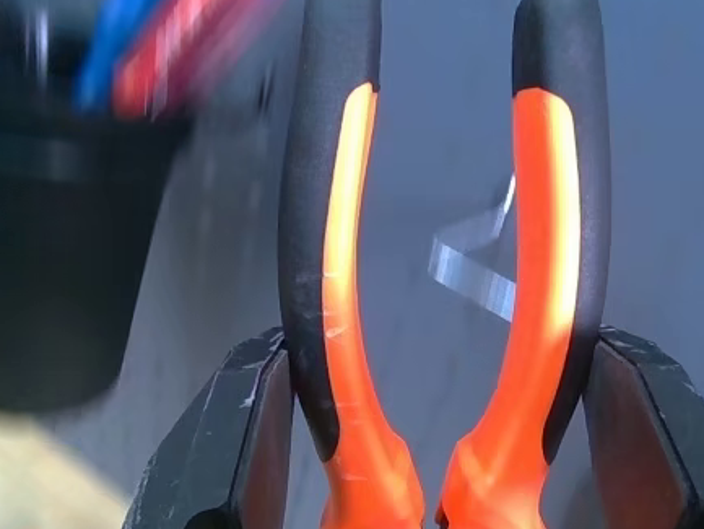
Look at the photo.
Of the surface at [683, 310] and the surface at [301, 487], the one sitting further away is the surface at [301, 487].
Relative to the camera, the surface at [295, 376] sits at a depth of 119 millimetres.
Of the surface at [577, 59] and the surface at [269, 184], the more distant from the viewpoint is the surface at [269, 184].
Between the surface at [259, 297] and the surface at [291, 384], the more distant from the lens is the surface at [259, 297].
